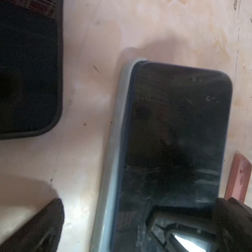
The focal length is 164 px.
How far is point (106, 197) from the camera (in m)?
0.12
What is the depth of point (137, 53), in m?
0.12
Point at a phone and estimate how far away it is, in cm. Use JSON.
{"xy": [174, 135], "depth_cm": 11.4}
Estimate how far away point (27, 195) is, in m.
0.09
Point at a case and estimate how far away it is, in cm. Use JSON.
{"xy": [116, 135], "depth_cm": 11.9}
